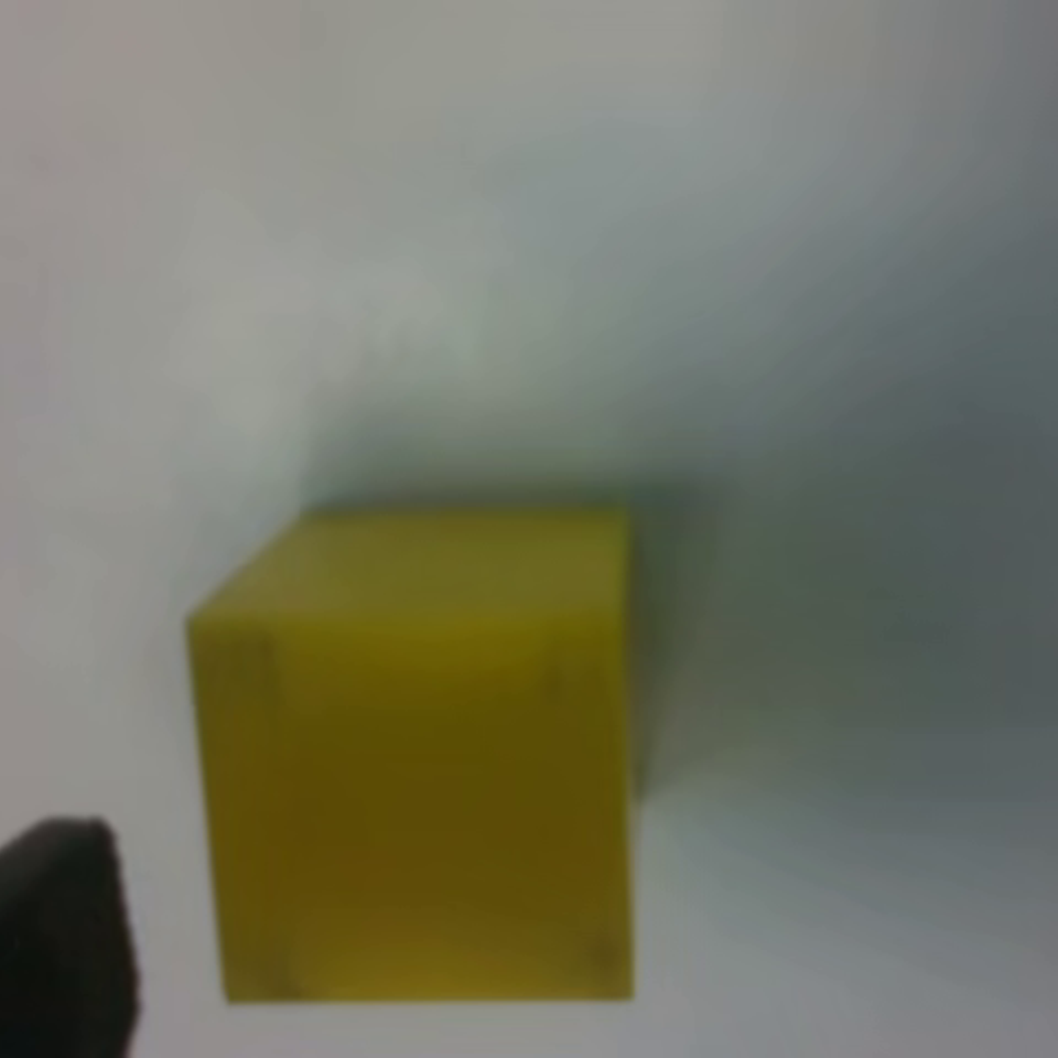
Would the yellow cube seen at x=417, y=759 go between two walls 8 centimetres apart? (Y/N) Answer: Y.
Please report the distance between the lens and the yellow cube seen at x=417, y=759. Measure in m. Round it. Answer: Approximately 0.12 metres.
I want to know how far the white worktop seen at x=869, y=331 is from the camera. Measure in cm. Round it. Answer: Depth: 14 centimetres.
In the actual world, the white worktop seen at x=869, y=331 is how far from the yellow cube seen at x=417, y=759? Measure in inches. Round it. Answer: Somewhere around 3 inches.
